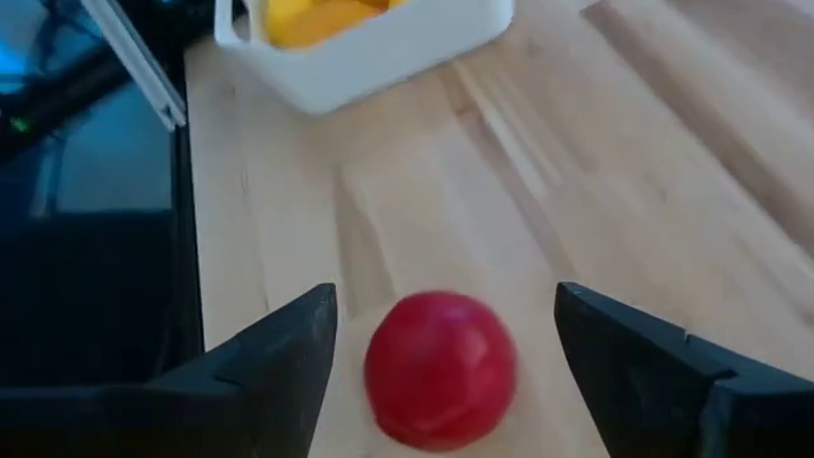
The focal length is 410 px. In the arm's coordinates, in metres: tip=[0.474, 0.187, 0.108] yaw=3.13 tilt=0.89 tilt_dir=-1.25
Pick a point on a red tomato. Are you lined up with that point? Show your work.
Red tomato: at (441, 356)
Going straight down, the gripper lands at: (504, 348)
Error right in the image: about -0.020 m
Error up in the image: about -0.004 m
Image right, in the arm's axes = (cos(yaw), sin(yaw)) = (cos(3.13), sin(3.13)) = (-1.000, 0.012)
Image up, in the arm's axes = (-sin(yaw), cos(yaw)) = (-0.012, -1.000)
Move = error right * image right + error up * image up = -0.020 * (-1.000, 0.012) + (-0.004) * (-0.012, -1.000) = (0.020, 0.004) m
New position = tip + move = (0.474, 0.187) + (0.020, 0.004) = (0.494, 0.191) m
Distance to move = sqrt(0.020^2 + 0.004^2) = 0.02040 m
Lined up (within 0.02 m)? 0.02040 >= 0.02, so no
